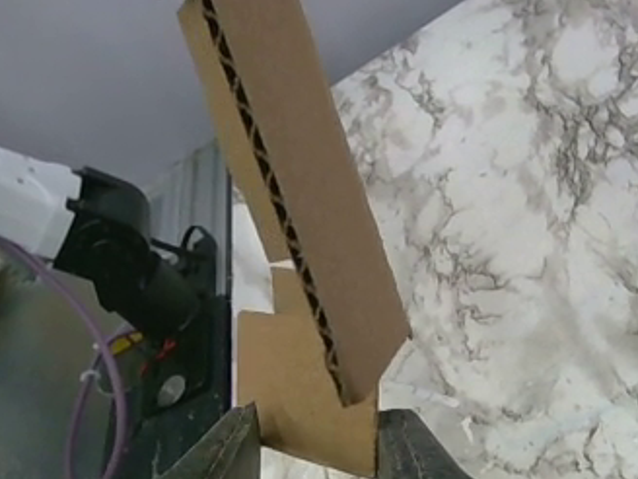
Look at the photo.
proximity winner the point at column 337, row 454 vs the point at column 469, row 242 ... the point at column 337, row 454
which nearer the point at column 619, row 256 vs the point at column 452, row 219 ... the point at column 619, row 256
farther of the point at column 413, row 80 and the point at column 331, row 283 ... the point at column 413, row 80
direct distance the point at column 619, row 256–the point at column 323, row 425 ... 367mm
